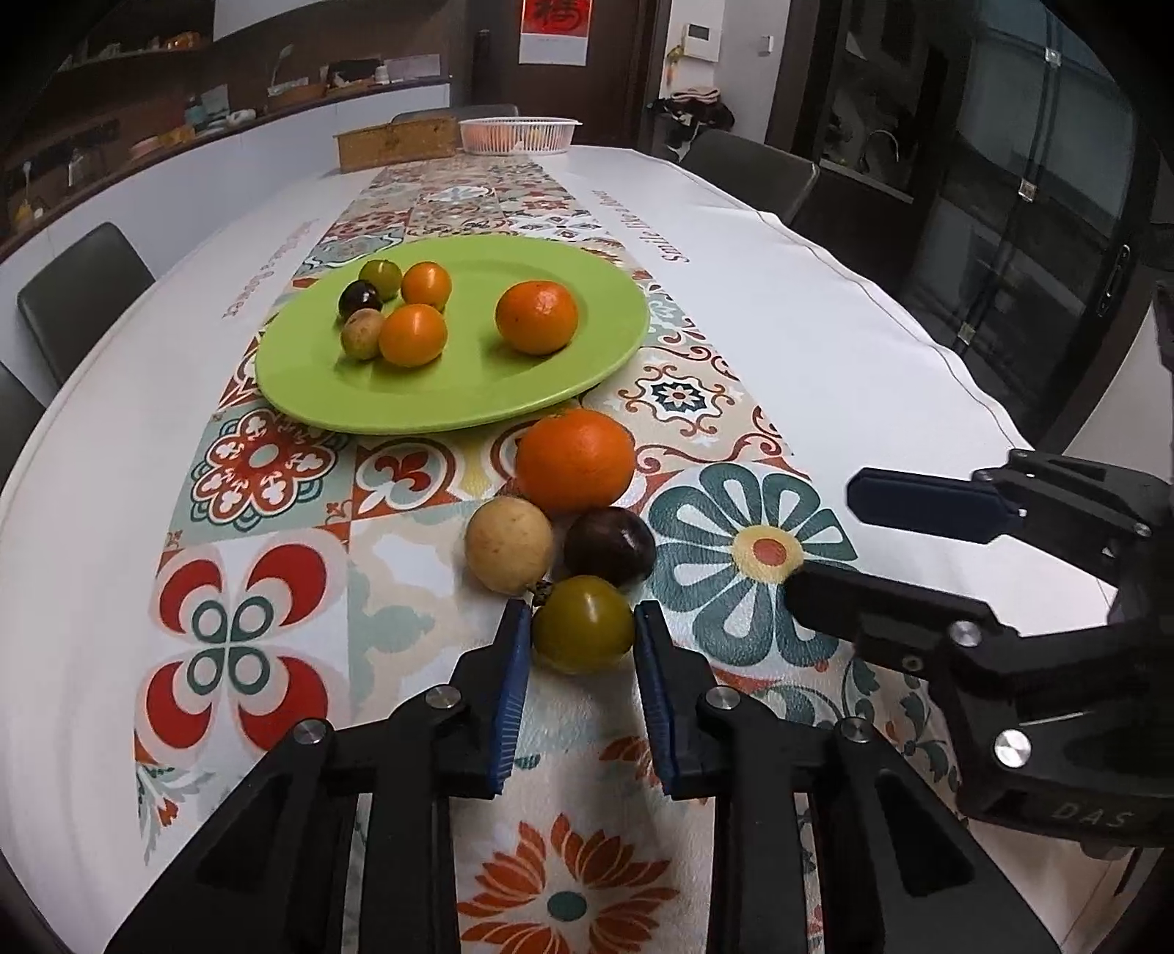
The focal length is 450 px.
Vertical direction in the photo, the small tan-brown round fruit seen at (x=507, y=534) to the white basket seen at (x=503, y=133): up.
To bring the wicker box seen at (x=409, y=140) to the horizontal middle of the image, push it to the right.
In image terms, the vertical direction the wicker box seen at (x=409, y=140) must move to reach the green plate seen at (x=470, y=395) is down.
